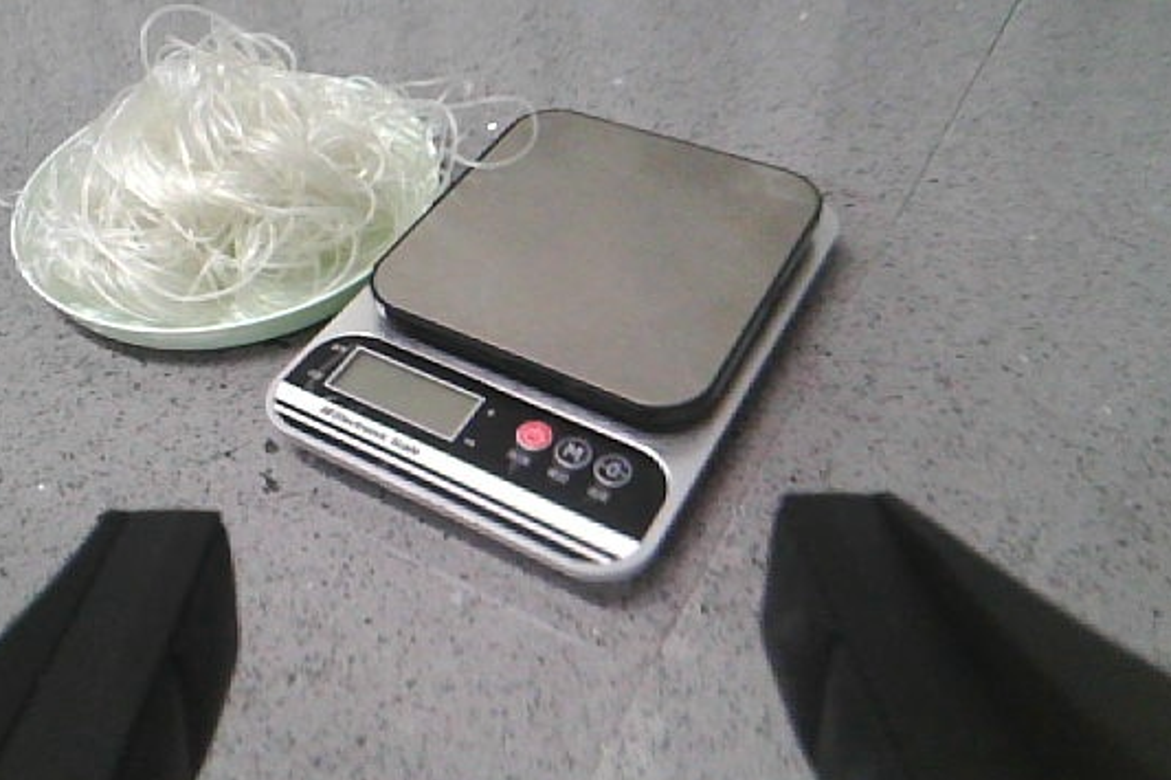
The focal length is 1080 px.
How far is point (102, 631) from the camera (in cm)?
8.8
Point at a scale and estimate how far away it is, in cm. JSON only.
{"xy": [548, 357], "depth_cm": 36.7}
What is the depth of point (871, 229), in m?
0.462
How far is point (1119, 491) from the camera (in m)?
0.358
